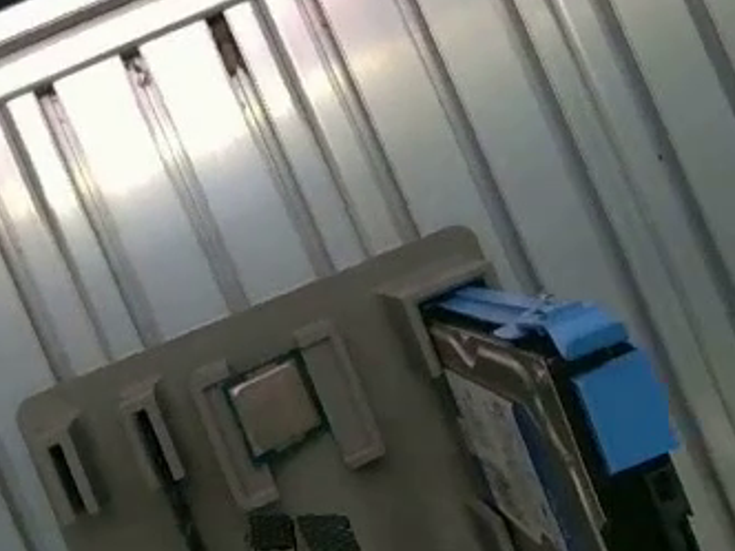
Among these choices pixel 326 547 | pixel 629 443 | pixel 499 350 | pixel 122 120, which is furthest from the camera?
pixel 122 120

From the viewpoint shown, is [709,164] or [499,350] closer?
[499,350]

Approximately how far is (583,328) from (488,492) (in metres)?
0.153

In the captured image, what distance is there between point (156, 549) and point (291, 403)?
83mm

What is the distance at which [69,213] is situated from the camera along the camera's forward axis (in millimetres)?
361

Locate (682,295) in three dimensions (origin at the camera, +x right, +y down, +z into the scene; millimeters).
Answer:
(137, 8, 412)

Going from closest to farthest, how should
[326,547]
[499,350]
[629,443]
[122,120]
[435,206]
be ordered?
[326,547] → [629,443] → [499,350] → [122,120] → [435,206]

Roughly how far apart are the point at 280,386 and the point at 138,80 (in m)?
0.144

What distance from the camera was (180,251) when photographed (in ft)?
1.213

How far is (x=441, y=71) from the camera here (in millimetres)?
390

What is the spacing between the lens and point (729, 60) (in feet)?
1.347

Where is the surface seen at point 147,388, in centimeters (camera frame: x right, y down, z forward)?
(-8.9, 4.6, 35.2)

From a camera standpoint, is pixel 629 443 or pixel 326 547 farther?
pixel 629 443

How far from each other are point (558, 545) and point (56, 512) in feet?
0.648

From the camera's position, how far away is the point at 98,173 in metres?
0.362

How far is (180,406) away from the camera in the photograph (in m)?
0.362

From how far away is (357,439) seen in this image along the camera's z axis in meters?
0.370

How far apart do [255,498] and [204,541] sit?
0.031m

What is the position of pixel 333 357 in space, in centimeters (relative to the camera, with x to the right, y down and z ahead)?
(-1.5, 3.3, 36.7)

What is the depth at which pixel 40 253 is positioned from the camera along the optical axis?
359mm

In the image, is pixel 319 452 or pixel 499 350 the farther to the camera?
pixel 319 452

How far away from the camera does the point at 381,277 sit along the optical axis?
1.237ft

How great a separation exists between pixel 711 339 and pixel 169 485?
0.244 meters
